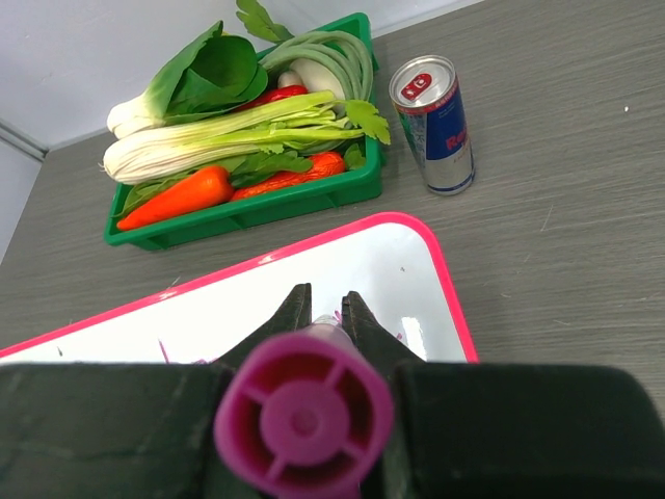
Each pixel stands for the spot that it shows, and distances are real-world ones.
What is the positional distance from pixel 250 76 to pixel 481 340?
36.4cm

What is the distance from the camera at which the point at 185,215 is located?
18.32 inches

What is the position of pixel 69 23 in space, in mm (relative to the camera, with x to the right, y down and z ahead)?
(-387, -330, 588)

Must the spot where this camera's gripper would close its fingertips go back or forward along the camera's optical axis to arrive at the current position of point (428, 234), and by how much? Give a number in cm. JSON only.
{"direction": "forward", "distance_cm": 5.9}

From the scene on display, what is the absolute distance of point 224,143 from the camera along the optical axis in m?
0.460

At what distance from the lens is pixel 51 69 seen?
0.666 m

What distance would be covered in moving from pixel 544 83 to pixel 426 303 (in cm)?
33.7

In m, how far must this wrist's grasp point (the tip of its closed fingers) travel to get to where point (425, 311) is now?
0.081

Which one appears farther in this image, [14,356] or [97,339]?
[14,356]

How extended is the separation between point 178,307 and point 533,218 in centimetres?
30.9

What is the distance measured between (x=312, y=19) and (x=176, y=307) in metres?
0.482

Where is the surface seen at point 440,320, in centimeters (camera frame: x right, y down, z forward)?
(5.5, 3.7, 20.9)

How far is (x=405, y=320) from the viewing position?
8.43 inches

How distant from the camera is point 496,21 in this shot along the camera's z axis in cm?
48.1

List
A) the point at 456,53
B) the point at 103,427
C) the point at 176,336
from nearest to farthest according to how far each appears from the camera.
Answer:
1. the point at 103,427
2. the point at 176,336
3. the point at 456,53

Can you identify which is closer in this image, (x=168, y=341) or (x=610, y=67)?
(x=168, y=341)

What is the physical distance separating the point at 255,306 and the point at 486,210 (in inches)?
10.14

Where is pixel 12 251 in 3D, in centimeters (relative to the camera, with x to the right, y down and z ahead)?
(-56.9, 0.3, 71.3)

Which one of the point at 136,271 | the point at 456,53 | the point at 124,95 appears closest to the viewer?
the point at 456,53

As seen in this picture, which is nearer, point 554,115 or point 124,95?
point 554,115

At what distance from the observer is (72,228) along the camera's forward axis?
0.665 m

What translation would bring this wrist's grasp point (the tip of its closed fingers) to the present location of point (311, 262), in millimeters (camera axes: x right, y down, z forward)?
(-10, -11, 72)

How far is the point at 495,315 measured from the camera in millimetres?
349

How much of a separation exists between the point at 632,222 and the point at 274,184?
33.3 centimetres

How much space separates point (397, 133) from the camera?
47.3cm

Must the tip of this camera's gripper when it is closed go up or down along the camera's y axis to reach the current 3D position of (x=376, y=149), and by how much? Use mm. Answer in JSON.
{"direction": "up", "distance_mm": 115}

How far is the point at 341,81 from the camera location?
42.7cm
